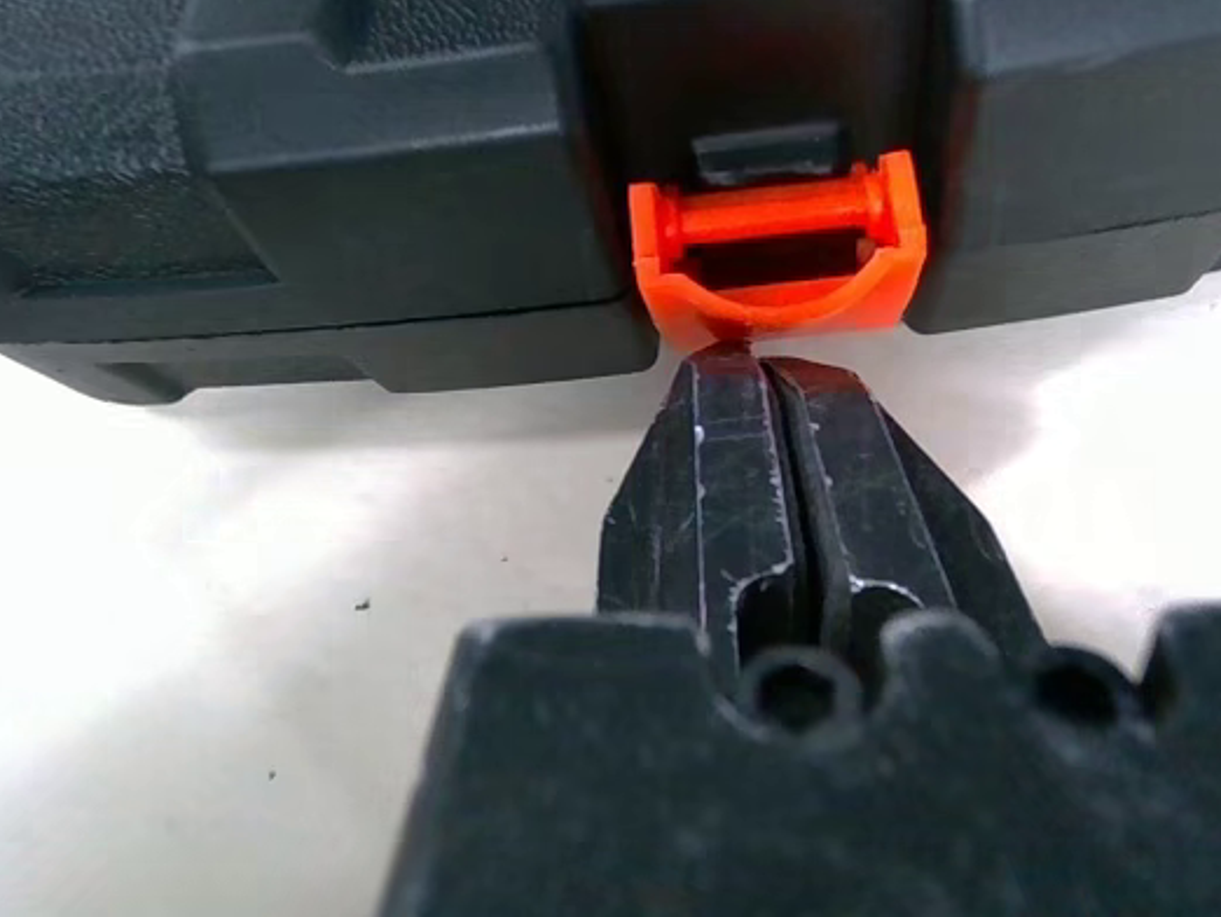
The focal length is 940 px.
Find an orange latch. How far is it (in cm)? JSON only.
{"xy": [871, 204], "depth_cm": 9.2}
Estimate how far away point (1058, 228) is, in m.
0.097
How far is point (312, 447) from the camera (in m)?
0.131
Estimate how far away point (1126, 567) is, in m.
0.107
